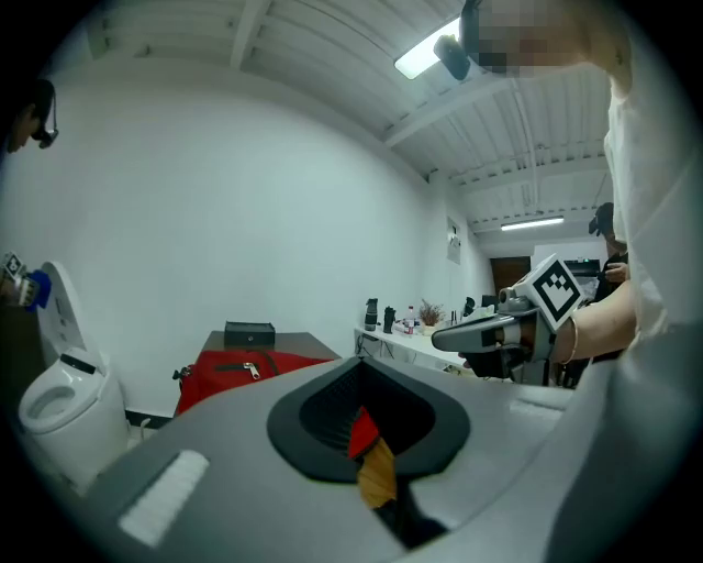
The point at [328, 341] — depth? roughly 1.169 metres
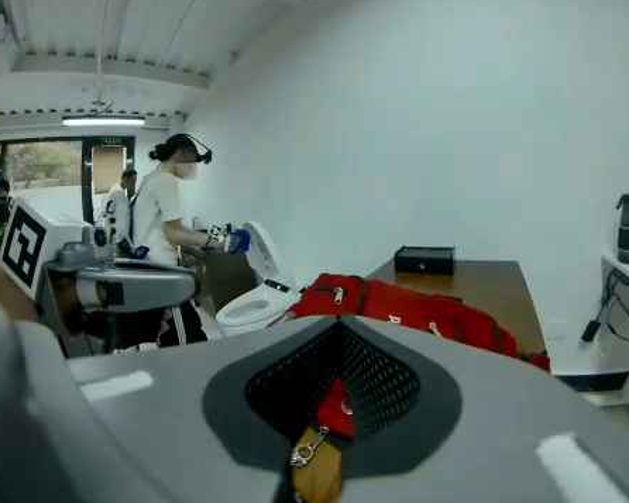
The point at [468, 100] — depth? roughly 0.635 metres
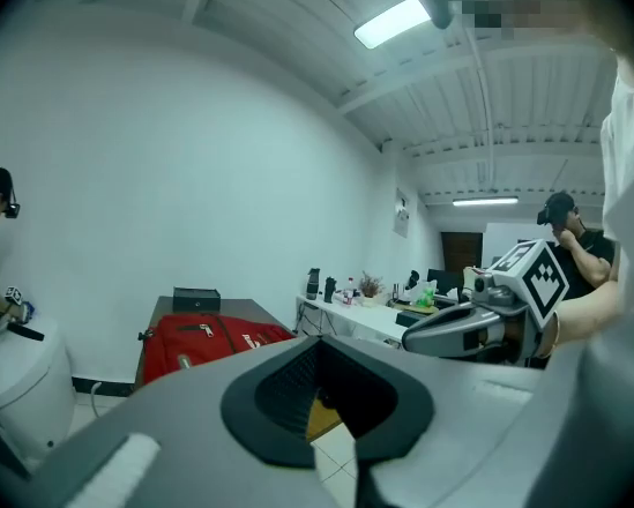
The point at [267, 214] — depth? roughly 1.214 metres
